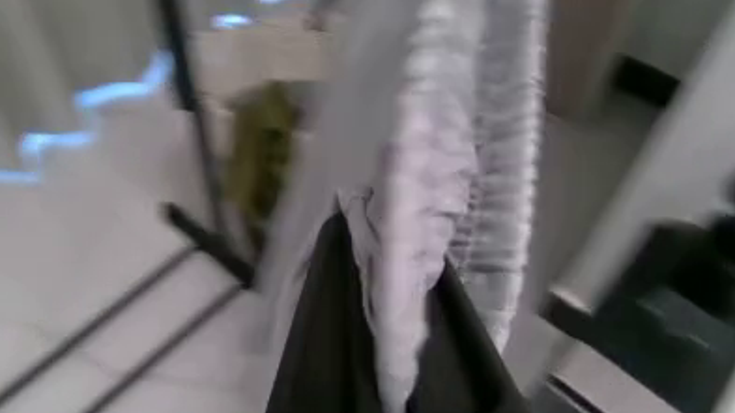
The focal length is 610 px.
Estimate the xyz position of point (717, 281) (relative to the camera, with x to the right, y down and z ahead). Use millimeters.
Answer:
(366, 80, 661)

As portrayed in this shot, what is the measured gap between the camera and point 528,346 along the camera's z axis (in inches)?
47.76

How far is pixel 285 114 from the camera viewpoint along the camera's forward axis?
87.2 centimetres

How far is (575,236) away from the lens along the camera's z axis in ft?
4.553

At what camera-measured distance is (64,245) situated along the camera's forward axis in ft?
4.194

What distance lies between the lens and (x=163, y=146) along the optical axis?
1.481m

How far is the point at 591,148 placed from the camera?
1565 mm

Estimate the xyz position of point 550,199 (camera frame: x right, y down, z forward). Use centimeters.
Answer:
(42.5, -1.5, 145.4)

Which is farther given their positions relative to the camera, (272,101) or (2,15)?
(2,15)

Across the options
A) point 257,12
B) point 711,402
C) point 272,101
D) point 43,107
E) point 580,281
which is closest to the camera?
point 711,402

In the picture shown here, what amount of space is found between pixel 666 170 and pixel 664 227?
28.1cm

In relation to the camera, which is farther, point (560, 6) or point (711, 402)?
point (560, 6)

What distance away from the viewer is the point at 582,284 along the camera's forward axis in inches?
45.69

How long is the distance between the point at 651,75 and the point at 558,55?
29.1cm

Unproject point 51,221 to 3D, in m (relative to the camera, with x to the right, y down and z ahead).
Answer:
(-0.711, 0.033, 1.314)

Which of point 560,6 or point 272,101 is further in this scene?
point 560,6

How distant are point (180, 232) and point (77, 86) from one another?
47.4 cm

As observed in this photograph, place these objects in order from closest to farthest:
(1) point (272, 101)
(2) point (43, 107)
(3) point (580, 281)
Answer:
1. (1) point (272, 101)
2. (3) point (580, 281)
3. (2) point (43, 107)

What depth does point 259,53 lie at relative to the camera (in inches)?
43.99

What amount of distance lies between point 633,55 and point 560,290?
79.4 cm

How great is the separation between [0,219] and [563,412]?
1.253m

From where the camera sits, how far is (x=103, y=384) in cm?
109.1

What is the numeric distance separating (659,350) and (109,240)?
3.606ft
